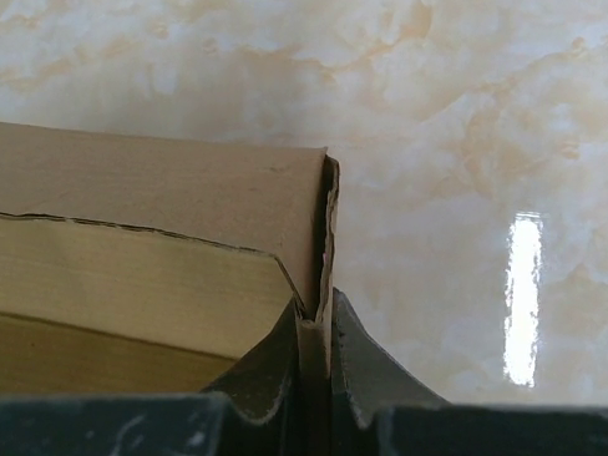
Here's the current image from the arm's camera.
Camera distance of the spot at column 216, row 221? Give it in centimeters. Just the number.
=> 11.1
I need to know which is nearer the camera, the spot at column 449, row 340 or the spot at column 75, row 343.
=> spot at column 75, row 343
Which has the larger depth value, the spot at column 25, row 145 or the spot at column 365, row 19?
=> spot at column 365, row 19
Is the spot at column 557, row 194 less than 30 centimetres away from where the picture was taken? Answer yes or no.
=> Yes.
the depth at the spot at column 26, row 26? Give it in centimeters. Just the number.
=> 27.8
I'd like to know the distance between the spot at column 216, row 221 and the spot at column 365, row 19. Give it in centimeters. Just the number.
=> 17.7
